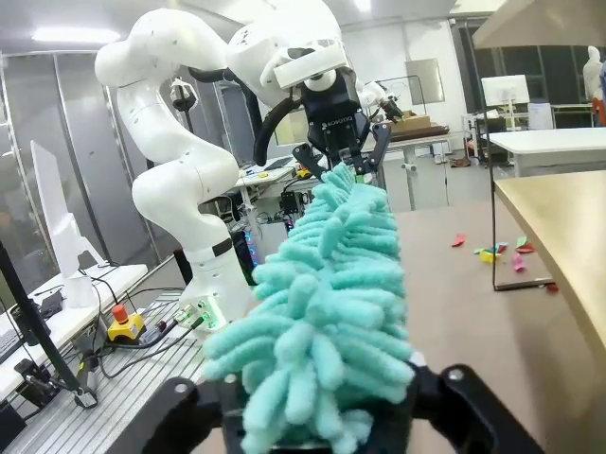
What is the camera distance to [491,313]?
39.4 centimetres

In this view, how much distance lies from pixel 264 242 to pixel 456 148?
4167mm

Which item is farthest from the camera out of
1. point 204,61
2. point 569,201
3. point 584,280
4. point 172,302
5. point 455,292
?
point 172,302

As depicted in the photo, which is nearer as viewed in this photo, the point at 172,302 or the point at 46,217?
the point at 46,217

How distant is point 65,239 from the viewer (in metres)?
0.768

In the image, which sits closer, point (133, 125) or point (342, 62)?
point (342, 62)

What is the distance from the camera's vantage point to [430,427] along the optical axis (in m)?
0.270

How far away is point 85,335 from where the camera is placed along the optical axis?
0.718 meters

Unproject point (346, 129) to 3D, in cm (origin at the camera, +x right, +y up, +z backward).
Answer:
(5.3, 13.2, -41.1)

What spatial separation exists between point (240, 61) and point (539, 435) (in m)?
0.574

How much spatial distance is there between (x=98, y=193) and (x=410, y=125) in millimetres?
2989

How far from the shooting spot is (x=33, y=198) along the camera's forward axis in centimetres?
220.4

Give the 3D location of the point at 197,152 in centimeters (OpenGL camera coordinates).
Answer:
(-22.4, 17.4, -68.2)

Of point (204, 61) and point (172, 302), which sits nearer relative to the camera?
point (204, 61)

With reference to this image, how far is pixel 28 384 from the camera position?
50.9 centimetres

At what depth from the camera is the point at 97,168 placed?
3.021 meters

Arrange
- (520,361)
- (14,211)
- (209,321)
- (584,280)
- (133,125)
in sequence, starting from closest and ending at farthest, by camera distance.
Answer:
1. (584,280)
2. (520,361)
3. (133,125)
4. (209,321)
5. (14,211)

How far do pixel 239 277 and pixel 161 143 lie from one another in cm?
35.4

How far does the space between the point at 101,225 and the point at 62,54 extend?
182.8cm

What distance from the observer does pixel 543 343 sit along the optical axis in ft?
1.026

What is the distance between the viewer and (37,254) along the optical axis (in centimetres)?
224.0

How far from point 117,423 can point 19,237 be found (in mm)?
2531

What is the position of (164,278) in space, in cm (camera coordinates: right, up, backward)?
(-149.4, -46.7, -343.7)
